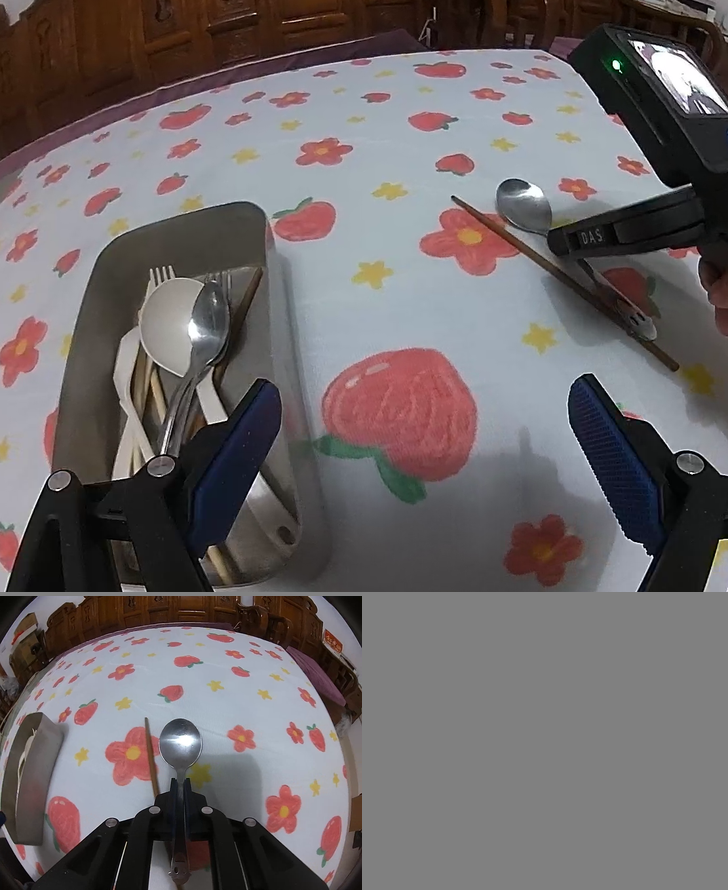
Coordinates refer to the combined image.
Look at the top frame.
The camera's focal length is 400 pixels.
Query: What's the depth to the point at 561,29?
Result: around 108.8 cm
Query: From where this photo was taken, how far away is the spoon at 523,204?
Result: around 27.2 cm
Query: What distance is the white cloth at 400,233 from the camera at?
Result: around 28.7 cm
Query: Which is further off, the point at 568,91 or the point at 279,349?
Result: the point at 568,91
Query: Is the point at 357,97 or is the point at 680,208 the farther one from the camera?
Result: the point at 357,97
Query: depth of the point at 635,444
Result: around 7.1 cm
